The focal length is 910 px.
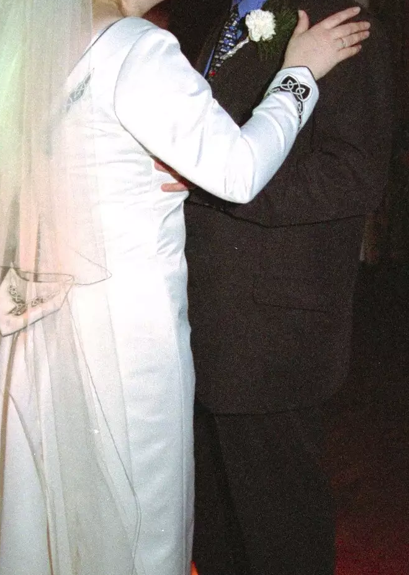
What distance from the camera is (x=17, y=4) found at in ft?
5.18

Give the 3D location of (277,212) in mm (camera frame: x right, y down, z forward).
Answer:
(140, -146, 1776)

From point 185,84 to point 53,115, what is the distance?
0.23 m

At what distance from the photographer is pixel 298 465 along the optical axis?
1.93 meters

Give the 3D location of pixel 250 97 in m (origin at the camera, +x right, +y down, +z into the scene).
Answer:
(0.10, -0.39, 1.90)

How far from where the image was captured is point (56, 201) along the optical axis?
1.57 m

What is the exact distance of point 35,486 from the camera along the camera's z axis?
1.66 metres

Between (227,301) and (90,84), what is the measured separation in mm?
553

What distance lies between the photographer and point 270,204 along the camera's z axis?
1.77 meters

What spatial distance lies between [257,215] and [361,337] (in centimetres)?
357

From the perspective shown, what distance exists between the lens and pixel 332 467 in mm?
3374

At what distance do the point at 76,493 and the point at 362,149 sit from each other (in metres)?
0.85

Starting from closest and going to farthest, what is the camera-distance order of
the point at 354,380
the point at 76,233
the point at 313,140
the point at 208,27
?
the point at 76,233 < the point at 313,140 < the point at 208,27 < the point at 354,380

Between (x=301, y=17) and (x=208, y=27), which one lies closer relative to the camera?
(x=301, y=17)

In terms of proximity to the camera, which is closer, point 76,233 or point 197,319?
point 76,233

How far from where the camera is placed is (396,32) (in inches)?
304

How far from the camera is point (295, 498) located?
1931mm

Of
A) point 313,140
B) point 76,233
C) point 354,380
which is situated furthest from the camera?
point 354,380

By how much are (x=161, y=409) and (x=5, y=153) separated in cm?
55

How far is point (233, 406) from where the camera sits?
6.22ft

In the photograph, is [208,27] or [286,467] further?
[208,27]

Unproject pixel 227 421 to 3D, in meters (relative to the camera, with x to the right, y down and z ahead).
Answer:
(0.05, 0.28, 1.95)

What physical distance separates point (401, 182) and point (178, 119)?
635cm
